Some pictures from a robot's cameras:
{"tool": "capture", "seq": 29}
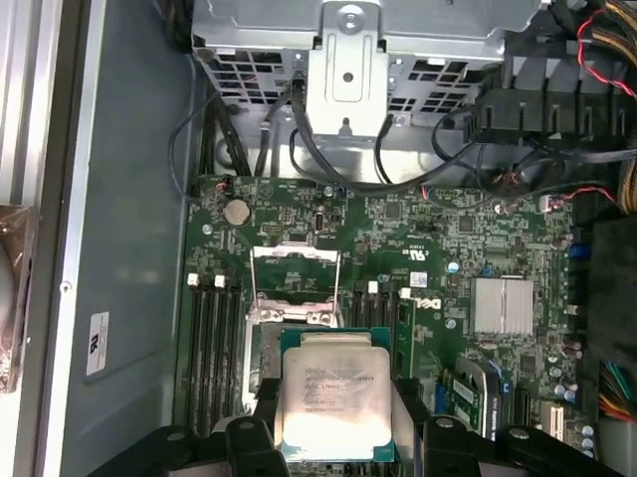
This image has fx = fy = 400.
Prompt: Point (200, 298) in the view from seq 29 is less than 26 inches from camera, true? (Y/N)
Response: Y

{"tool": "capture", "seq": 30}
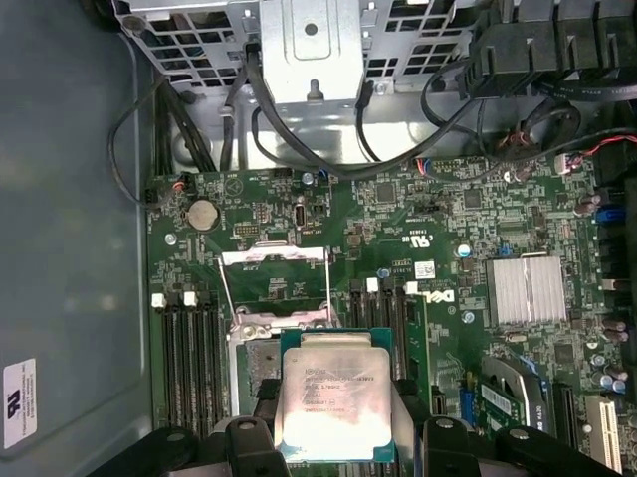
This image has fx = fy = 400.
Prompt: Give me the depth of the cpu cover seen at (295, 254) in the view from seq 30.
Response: I'd estimate 10.2 inches.

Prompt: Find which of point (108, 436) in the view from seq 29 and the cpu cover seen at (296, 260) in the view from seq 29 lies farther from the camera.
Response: The cpu cover seen at (296, 260) in the view from seq 29.

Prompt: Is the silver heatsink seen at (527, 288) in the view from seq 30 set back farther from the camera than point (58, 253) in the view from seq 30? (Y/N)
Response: Y

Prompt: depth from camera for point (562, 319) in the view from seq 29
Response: Approximately 12.0 inches.

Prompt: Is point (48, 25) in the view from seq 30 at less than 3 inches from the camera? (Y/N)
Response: N

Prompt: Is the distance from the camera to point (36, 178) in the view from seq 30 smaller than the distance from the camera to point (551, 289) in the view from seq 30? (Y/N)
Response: Y

